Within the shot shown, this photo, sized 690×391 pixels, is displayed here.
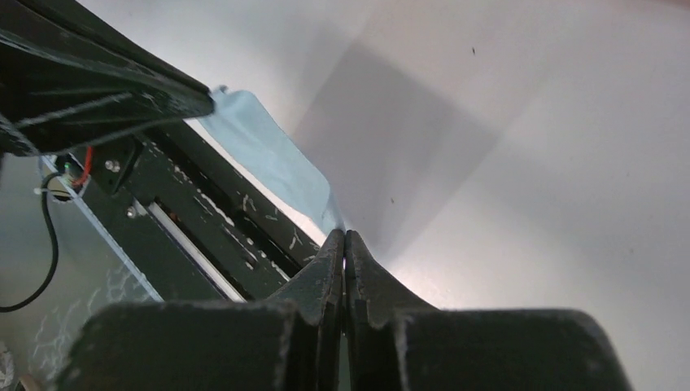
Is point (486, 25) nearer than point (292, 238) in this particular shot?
Yes

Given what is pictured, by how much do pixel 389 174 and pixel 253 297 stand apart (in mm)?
167

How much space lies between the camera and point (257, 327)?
0.106ft

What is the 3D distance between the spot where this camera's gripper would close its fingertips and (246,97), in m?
0.089

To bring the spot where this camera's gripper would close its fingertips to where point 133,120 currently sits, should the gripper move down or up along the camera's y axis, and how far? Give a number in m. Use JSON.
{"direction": "up", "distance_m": 0.055}

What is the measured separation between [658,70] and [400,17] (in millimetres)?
168

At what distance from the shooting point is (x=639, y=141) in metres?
0.210

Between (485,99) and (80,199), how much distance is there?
0.444m

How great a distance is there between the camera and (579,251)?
222mm

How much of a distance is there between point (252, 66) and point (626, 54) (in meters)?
0.280

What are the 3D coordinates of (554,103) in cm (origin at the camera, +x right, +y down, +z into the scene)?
(13.5, -6.0, 22.7)

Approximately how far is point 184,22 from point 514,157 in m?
0.333

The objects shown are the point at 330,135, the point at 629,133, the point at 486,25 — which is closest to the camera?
the point at 629,133

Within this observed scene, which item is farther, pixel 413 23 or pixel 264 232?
pixel 264 232

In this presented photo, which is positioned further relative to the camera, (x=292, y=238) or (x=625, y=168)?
(x=292, y=238)

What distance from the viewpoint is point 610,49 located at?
21.5cm

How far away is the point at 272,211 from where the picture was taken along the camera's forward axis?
314 millimetres

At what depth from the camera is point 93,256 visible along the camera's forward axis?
0.396 meters

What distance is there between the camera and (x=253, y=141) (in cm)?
18.1

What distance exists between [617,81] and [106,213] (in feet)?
1.560

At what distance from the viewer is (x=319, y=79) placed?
0.292 metres

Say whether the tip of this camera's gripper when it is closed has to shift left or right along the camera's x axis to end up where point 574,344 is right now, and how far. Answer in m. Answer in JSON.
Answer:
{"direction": "right", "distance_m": 0.022}

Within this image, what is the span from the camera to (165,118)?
0.181m

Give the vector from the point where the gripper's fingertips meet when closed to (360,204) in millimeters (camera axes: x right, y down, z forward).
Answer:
(12, -11, 129)

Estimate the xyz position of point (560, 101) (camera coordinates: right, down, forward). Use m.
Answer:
(0.138, -0.061, 0.226)

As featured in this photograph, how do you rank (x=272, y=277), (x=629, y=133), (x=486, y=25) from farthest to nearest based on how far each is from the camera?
(x=272, y=277) > (x=486, y=25) > (x=629, y=133)

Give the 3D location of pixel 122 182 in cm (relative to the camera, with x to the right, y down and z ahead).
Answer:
(-24.5, -1.4, 37.6)
